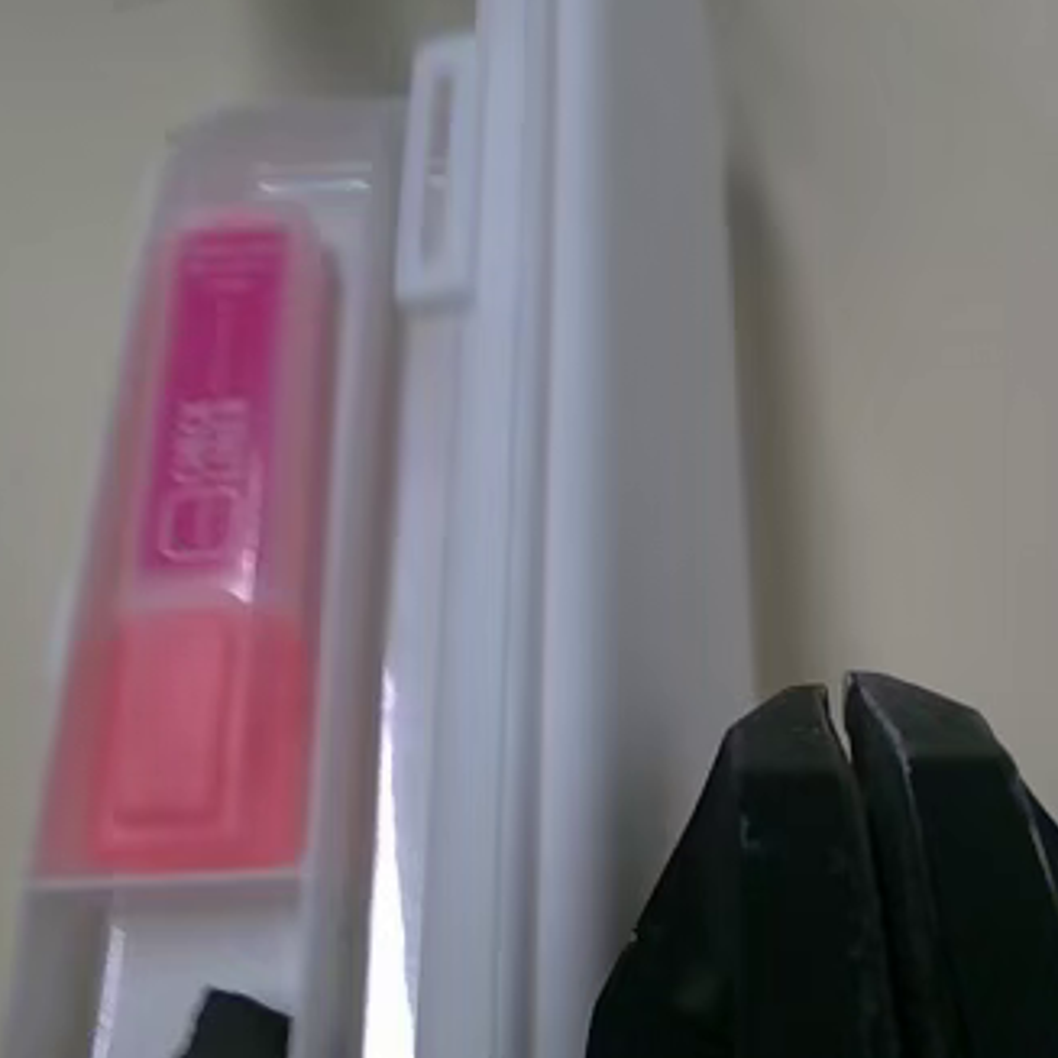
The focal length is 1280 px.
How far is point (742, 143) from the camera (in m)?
0.228
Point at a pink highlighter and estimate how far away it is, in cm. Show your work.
Position in the image: (192, 661)
Opposite edges: (94, 537), (319, 555)
Span in the image = √((319 - 94)² + (555 - 537)²) = 226 px
True span ≈ 3.2 cm
Distance from the camera = focal length · true span / span in the image = 1280 · 3.2 / 226 = 18.1 cm
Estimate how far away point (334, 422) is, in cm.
20.5
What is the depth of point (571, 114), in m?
0.118
